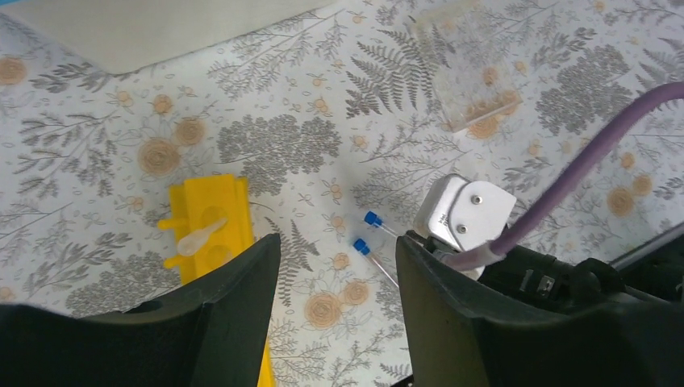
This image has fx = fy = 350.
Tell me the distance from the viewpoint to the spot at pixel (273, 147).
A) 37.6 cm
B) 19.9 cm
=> A) 37.6 cm
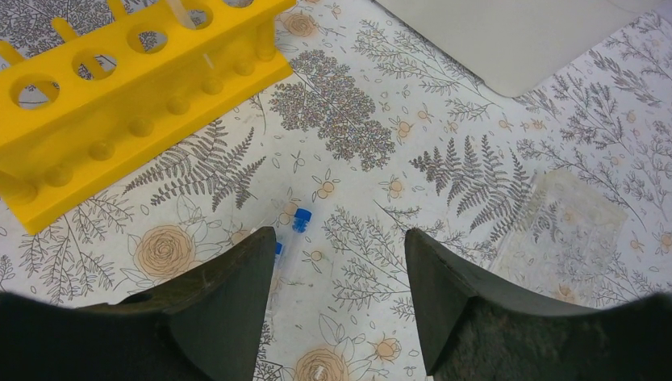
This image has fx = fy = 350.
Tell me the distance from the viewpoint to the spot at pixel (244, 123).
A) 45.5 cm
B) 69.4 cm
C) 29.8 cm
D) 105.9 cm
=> C) 29.8 cm
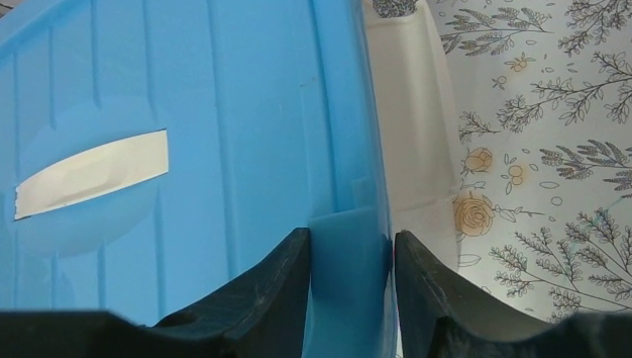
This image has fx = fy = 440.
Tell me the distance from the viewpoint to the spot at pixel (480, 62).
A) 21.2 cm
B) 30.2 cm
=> B) 30.2 cm
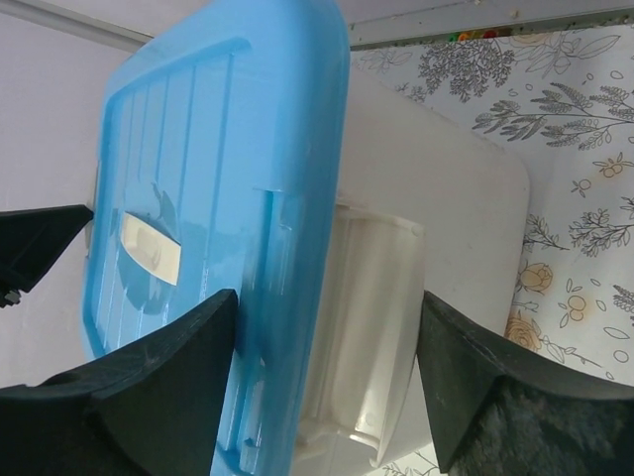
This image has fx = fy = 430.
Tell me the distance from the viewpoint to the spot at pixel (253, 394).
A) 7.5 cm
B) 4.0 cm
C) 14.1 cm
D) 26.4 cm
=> C) 14.1 cm
